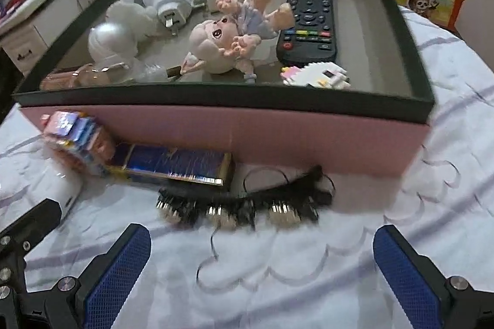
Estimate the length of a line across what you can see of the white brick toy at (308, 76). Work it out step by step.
Real size ≈ 3.9 cm
Opposite edges: (281, 76), (348, 76)
Size in pixels = 348 − 281 = 67 px
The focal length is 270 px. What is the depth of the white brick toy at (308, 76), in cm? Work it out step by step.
Depth = focal length × real size / size in pixels = 270 × 3.9 / 67 = 15.7 cm
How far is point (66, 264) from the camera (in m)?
0.126
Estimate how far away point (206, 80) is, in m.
0.190
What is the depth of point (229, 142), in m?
0.137
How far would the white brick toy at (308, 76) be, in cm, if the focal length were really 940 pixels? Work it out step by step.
Depth = focal length × real size / size in pixels = 940 × 3.9 / 67 = 54.7 cm
